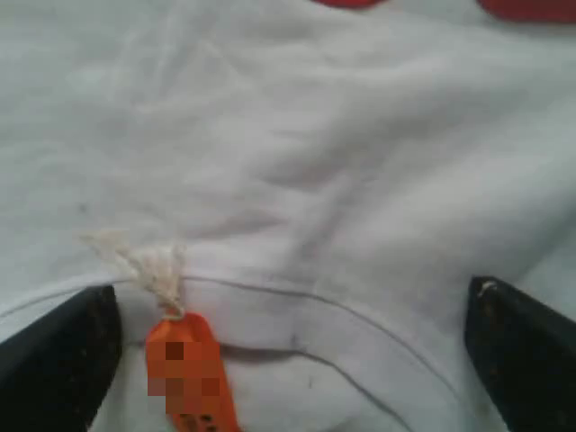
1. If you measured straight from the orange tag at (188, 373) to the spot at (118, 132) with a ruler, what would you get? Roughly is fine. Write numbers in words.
Seven centimetres
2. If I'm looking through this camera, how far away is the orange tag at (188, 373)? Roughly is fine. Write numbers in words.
Twelve centimetres
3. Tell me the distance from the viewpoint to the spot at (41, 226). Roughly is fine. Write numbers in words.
Thirteen centimetres
